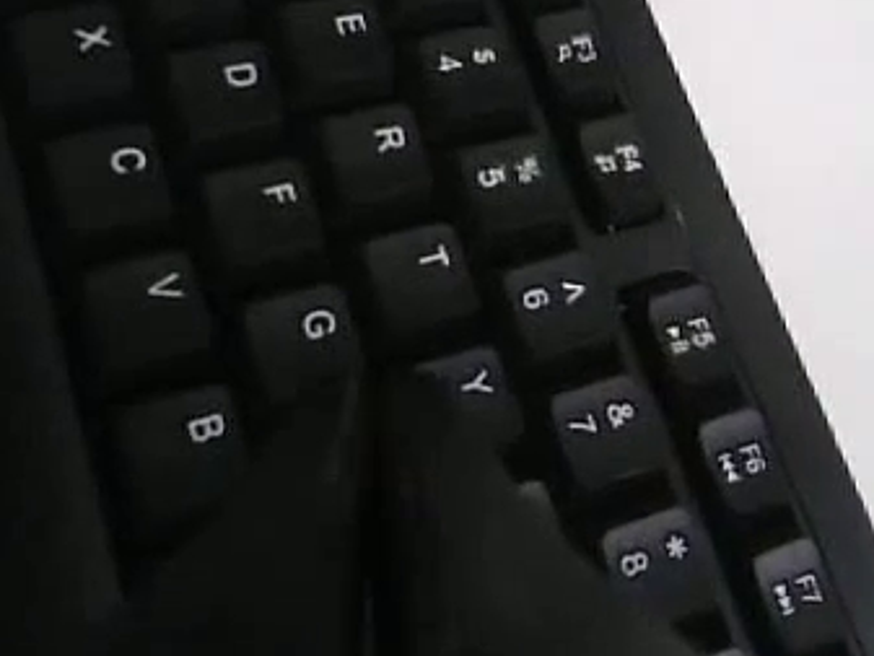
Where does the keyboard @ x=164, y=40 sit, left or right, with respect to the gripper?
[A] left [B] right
A
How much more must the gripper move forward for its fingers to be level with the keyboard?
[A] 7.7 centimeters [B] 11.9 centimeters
A
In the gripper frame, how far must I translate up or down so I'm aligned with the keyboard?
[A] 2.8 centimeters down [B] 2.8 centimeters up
B
